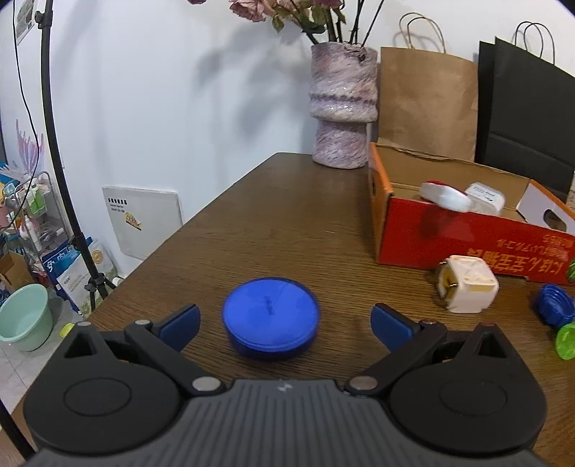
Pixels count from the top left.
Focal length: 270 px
Operator: Check whether the blue round lid located at column 270, row 313 measures more than 9.2 cm from side to side.
1) No 2) Yes
Robot: 1) No
Operator: What's farther from the viewpoint: the red cardboard box or the blue round lid located at column 270, row 313?
1) the blue round lid 2) the red cardboard box
Robot: 2) the red cardboard box
